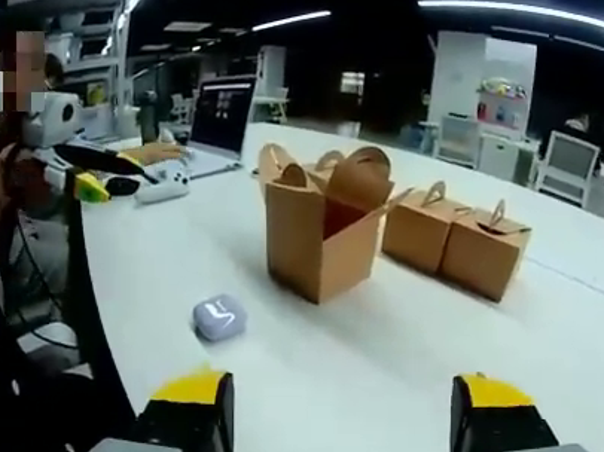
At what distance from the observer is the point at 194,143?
1023 mm

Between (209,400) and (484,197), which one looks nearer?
(209,400)

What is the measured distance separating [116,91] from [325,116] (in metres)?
4.09

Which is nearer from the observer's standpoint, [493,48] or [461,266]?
[461,266]

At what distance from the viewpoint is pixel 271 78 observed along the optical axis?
17.668ft

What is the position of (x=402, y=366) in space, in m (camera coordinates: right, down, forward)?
(0.090, 0.131, 0.260)

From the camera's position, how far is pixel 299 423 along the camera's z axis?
0.21m

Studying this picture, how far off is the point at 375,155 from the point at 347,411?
0.30 meters

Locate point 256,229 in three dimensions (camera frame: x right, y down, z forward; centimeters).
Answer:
(-7.5, 0.6, 51.5)

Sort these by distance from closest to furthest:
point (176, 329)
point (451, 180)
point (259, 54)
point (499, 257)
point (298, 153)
point (176, 329) → point (499, 257) → point (451, 180) → point (298, 153) → point (259, 54)

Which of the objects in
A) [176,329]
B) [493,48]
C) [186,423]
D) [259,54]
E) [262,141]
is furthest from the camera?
[259,54]

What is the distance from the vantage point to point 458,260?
0.37 m

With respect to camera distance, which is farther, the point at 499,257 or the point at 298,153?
the point at 298,153

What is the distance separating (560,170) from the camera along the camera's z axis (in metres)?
1.86

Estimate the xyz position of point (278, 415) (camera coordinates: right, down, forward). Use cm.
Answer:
(-2.2, 14.8, 21.5)

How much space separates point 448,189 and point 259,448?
2.529 ft

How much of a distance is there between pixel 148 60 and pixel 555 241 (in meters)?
6.50

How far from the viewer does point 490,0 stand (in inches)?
102.00

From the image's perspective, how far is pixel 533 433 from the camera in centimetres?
5.2

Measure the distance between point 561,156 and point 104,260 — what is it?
9.125 feet

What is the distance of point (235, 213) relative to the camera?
571mm

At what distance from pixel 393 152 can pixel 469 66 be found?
14.232ft

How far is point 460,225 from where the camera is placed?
0.36 metres
